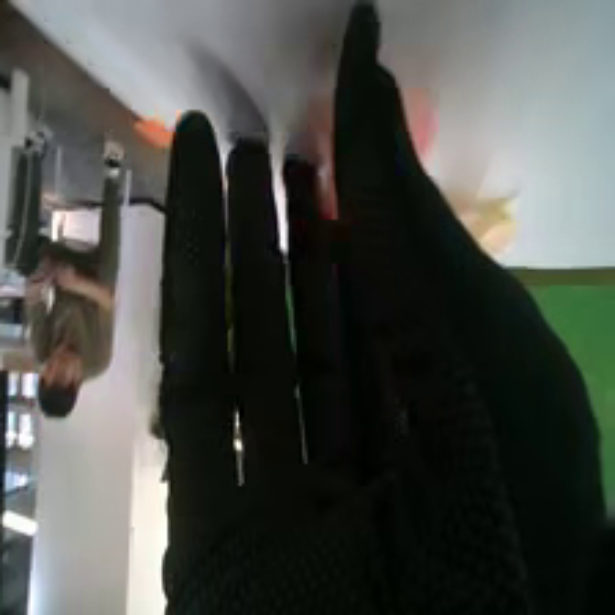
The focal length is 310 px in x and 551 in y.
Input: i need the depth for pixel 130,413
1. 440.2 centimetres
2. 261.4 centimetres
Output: 2. 261.4 centimetres
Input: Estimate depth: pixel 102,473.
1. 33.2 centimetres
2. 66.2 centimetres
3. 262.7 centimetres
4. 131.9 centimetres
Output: 3. 262.7 centimetres
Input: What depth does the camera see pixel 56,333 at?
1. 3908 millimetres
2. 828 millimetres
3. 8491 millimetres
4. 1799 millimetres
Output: 4. 1799 millimetres
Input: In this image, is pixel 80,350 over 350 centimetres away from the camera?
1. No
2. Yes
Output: 1. No
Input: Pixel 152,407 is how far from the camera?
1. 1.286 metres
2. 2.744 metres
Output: 2. 2.744 metres
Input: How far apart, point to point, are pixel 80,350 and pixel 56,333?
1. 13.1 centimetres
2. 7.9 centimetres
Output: 1. 13.1 centimetres
